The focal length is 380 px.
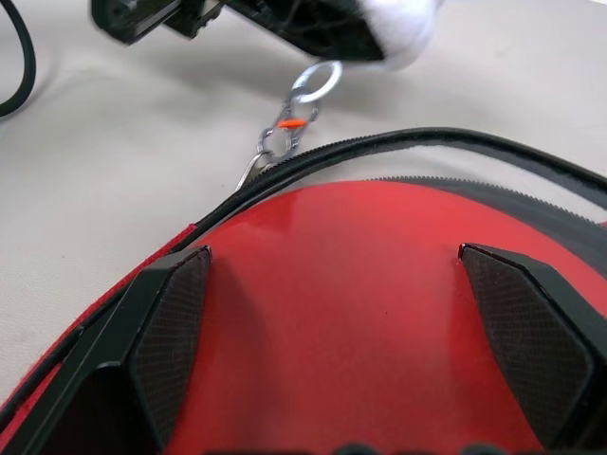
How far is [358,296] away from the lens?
0.100 meters

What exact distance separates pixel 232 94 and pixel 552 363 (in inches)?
6.09

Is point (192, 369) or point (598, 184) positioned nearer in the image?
point (192, 369)

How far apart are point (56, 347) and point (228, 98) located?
0.121 meters

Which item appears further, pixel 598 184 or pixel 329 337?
pixel 598 184

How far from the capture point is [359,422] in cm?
8.3

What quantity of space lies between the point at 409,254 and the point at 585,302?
4.5 cm

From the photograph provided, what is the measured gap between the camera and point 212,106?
16.7cm

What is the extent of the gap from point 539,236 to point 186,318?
10.2 centimetres

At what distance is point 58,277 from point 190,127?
78 mm

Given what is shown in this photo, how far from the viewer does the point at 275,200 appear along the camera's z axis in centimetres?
11.4

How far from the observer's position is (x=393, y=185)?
0.116 meters

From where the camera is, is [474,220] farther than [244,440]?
Yes

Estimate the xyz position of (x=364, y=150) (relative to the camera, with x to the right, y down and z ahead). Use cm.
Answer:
(2.4, -2.7, 13.3)

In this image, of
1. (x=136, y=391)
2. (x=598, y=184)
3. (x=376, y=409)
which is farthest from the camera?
(x=598, y=184)

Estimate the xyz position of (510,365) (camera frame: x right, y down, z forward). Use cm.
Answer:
(4.5, 2.9, 7.8)

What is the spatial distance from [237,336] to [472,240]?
0.236ft

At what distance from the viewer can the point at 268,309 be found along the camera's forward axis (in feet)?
0.321

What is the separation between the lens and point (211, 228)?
113 millimetres

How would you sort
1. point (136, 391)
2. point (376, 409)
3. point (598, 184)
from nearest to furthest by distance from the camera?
1. point (136, 391)
2. point (376, 409)
3. point (598, 184)

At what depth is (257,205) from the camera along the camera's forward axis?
4.53 inches

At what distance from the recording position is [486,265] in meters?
0.090

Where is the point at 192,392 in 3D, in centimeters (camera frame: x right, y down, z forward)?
(-2.4, 3.7, 8.3)
